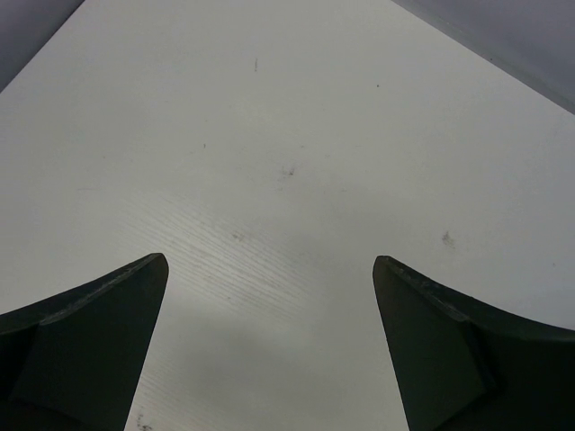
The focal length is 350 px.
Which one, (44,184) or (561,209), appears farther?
(561,209)

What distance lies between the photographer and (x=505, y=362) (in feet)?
0.205

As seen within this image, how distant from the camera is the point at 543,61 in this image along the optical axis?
46.8 centimetres

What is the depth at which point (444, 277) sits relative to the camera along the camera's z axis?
0.383m

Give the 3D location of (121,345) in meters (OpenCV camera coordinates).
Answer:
(-0.052, 0.041, 0.108)

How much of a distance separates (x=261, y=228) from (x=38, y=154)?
0.742 ft

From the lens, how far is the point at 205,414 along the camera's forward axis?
0.307 meters

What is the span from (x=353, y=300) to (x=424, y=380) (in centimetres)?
26.4

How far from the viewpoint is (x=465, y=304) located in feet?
0.296

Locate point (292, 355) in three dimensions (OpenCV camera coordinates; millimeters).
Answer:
(5, 135, 334)

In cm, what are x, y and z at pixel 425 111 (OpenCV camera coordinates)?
(16.7, -12.7, 42.8)

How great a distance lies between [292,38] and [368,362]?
14.52 inches

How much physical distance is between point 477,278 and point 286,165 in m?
0.247

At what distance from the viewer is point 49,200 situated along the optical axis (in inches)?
12.77

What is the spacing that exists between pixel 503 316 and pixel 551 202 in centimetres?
44.8

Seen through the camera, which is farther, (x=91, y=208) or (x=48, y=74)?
(x=48, y=74)

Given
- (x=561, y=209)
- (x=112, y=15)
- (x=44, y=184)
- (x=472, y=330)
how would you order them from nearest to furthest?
(x=472, y=330), (x=44, y=184), (x=112, y=15), (x=561, y=209)

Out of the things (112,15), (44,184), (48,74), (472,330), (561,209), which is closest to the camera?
(472,330)

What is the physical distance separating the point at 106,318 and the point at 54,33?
40.9cm

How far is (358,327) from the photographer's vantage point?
1.156 feet

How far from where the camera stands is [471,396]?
73 millimetres

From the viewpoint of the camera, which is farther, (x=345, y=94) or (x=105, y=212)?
(x=345, y=94)

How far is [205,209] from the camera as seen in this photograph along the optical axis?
1.149 ft
